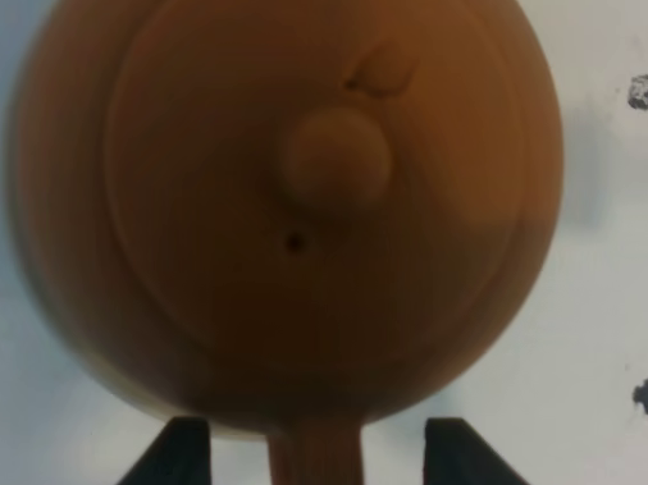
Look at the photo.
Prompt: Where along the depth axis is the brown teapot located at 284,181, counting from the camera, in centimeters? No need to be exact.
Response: 10 cm

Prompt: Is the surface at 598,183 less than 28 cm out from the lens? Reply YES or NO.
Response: YES

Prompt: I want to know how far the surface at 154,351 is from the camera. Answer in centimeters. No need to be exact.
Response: 11 cm

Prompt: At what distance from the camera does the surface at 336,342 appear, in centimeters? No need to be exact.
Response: 10 cm

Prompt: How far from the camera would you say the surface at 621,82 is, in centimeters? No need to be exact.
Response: 18 cm

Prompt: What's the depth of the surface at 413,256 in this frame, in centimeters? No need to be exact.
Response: 10 cm

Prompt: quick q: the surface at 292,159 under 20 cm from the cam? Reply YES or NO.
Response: YES

